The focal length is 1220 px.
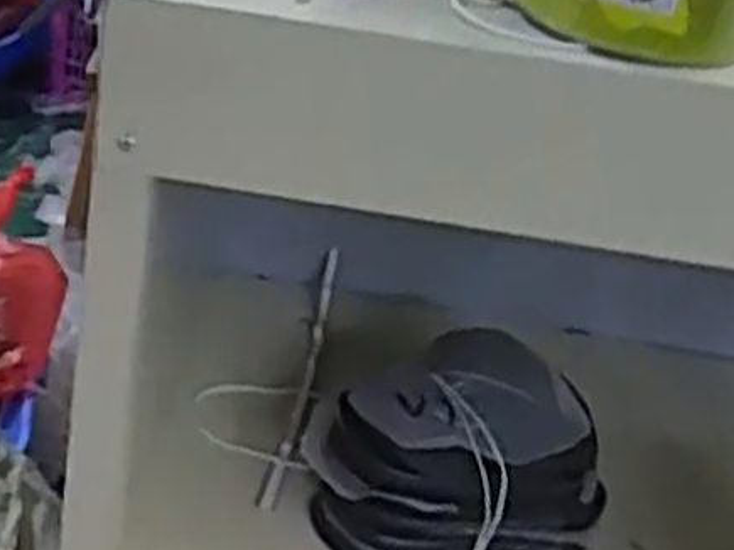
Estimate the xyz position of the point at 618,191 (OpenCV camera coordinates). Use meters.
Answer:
(0.087, -0.029, 0.436)

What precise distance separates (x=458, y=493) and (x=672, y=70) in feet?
0.723

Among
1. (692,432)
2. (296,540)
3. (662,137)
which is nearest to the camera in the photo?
(662,137)

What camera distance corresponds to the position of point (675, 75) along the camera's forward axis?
1.199 feet

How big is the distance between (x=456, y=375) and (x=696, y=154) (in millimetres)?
195

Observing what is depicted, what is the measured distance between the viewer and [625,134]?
1.311 ft

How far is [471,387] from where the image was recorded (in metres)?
0.561

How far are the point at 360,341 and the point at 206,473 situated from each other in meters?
0.129

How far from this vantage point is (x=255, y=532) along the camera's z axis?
0.552 meters

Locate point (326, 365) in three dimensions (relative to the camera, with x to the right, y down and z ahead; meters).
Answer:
(-0.022, 0.048, 0.658)

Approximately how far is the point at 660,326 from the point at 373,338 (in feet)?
0.533

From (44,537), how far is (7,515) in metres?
0.046

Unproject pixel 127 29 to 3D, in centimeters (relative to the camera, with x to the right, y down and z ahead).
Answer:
(-7.2, -7.4, 36.3)

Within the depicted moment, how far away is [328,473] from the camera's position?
21.19 inches

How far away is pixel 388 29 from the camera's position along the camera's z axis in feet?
1.186

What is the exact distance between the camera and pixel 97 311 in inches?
16.91

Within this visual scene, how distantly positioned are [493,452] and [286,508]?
0.100 meters

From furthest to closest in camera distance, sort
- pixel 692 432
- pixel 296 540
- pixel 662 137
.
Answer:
pixel 692 432, pixel 296 540, pixel 662 137

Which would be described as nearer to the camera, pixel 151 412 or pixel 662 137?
pixel 662 137

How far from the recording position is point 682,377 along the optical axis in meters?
0.737

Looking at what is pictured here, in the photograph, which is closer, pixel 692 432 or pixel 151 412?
pixel 151 412

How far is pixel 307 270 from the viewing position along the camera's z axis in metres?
0.704
